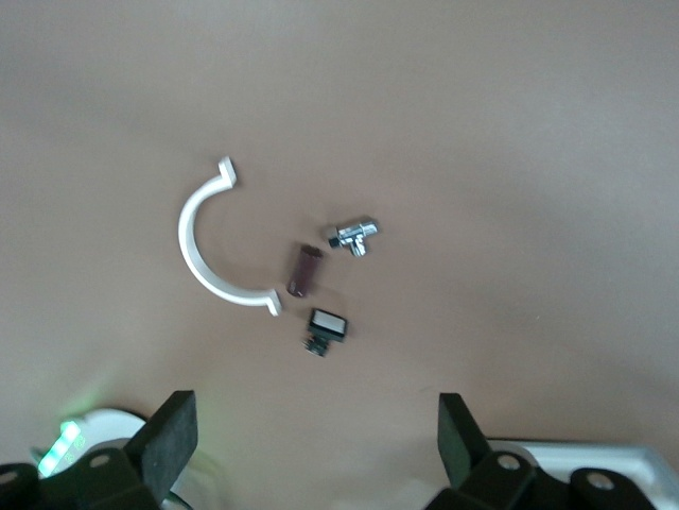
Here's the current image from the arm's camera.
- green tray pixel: not in view
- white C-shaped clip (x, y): (187, 234)
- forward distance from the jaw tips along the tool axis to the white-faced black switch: 35.9 centimeters
